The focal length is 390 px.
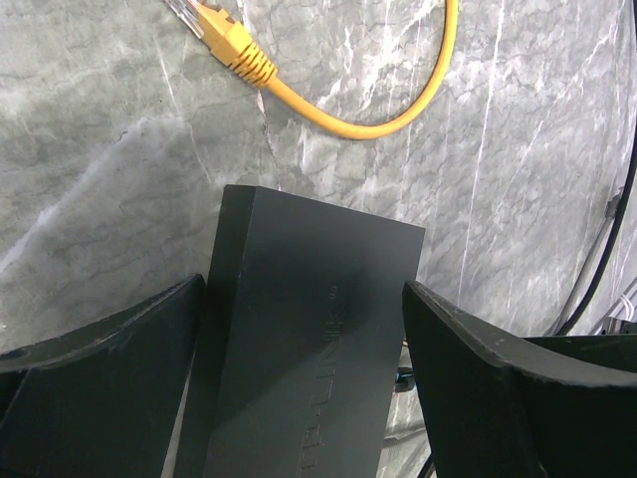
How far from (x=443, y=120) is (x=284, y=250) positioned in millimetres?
147

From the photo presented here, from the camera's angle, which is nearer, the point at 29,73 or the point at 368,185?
the point at 29,73

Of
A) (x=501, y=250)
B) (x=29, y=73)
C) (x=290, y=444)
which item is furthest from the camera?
(x=501, y=250)

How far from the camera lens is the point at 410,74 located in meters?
0.21

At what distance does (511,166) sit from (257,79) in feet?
0.73

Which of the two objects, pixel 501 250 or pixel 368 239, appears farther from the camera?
pixel 501 250

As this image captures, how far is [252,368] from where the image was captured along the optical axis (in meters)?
0.14

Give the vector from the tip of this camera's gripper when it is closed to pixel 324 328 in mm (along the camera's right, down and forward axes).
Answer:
(9, 18, 12)

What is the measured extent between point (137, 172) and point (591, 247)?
467mm

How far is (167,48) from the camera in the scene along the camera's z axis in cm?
13.5

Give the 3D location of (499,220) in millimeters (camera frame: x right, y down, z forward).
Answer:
(137, -16, 291)

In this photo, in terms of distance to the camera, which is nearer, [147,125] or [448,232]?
[147,125]

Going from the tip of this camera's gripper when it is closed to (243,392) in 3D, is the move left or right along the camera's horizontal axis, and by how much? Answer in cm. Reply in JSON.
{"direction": "left", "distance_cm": 2.1}

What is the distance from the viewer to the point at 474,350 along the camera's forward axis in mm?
82

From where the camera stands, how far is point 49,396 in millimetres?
66

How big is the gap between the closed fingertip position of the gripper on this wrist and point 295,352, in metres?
0.03

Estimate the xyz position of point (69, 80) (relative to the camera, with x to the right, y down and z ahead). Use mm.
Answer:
(-77, -50, 119)

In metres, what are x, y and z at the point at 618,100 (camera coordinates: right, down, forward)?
(0.323, -0.151, 0.413)

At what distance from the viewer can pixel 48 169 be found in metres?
0.12

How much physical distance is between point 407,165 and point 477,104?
0.08 m

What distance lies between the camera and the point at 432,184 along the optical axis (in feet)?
0.77

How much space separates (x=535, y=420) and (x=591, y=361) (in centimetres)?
11.3

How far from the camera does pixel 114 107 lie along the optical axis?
12.8cm

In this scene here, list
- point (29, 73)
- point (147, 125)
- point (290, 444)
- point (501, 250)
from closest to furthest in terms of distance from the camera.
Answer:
1. point (29, 73)
2. point (147, 125)
3. point (290, 444)
4. point (501, 250)

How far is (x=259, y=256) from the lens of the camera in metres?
0.14

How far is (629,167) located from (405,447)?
0.44 metres

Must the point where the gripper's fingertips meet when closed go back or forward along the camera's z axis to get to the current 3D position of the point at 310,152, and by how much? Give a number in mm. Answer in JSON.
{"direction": "forward", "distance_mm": 28}
